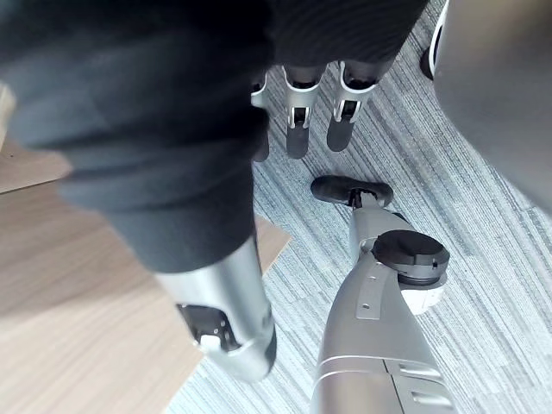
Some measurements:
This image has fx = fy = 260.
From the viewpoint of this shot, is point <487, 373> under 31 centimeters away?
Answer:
no
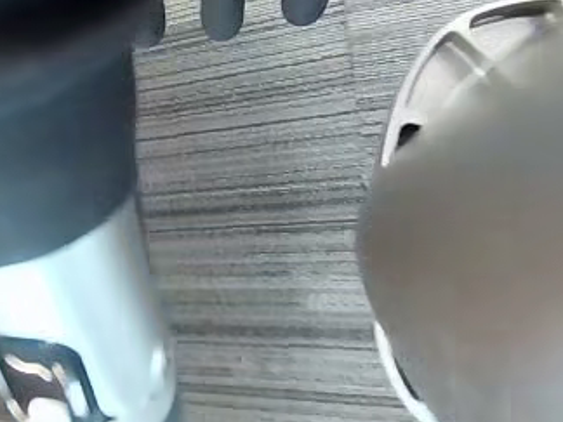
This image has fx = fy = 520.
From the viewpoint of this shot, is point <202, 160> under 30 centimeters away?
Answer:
no
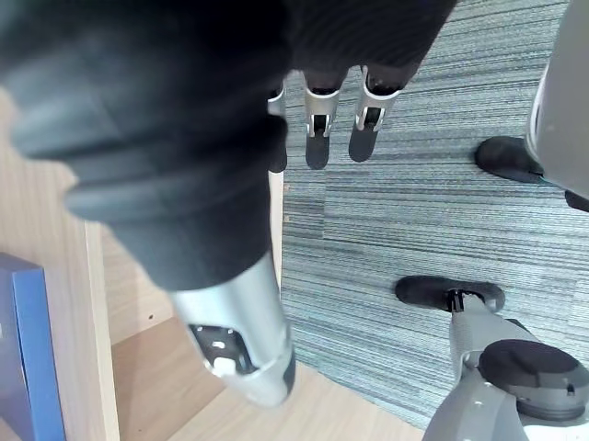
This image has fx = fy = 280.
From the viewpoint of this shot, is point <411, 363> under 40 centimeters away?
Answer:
no
